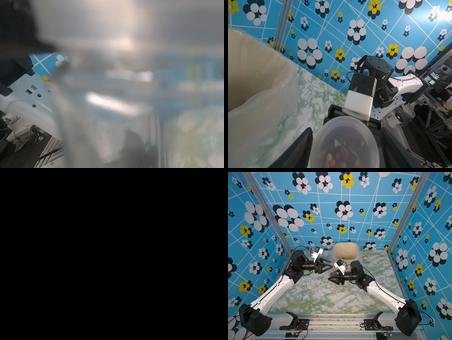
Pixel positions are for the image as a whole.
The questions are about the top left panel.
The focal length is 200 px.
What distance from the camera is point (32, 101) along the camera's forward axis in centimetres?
38.7

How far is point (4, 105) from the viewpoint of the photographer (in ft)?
1.222

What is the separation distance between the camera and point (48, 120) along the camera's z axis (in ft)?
1.285

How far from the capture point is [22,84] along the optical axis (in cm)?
38.9

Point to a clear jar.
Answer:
[201, 125]

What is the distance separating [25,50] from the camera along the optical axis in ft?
0.369
